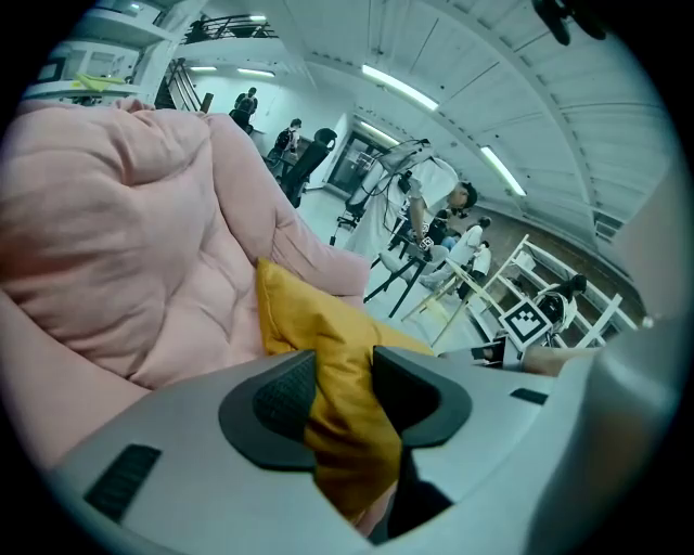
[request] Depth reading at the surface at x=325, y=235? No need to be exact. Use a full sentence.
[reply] The surface at x=325, y=235 appears at a camera distance of 94 inches.
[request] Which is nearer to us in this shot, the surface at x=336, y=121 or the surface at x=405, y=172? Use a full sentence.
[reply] Of the two, the surface at x=336, y=121 and the surface at x=405, y=172, the one nearest the camera is the surface at x=405, y=172.
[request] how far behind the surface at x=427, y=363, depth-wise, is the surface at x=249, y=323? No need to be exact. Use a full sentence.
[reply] The depth gap between the surface at x=427, y=363 and the farther surface at x=249, y=323 is 10 inches.
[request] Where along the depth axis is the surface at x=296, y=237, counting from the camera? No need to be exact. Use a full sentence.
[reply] The camera sees the surface at x=296, y=237 at a depth of 19 inches.
